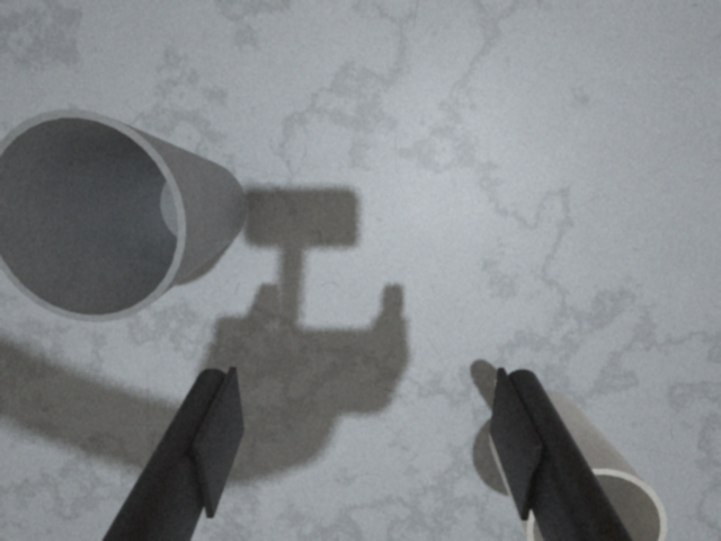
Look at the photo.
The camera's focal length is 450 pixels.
In this photo, of the cup at pixel x=107, y=214 and the spot at x=481, y=529, the one closer to the camera is the cup at pixel x=107, y=214.
The distance separating the cup at pixel x=107, y=214 and the spot at x=445, y=498 is roughly 27.9cm.
Relative to the camera, the spot at x=88, y=537 sits at a depth of 33.3cm.
Of the two, the spot at x=668, y=98 and the spot at x=445, y=498, the farther is the spot at x=445, y=498.
The spot at x=690, y=419 appears at a camera distance of 28.8cm.
The camera is separated from the spot at x=557, y=123 by 25.9cm.
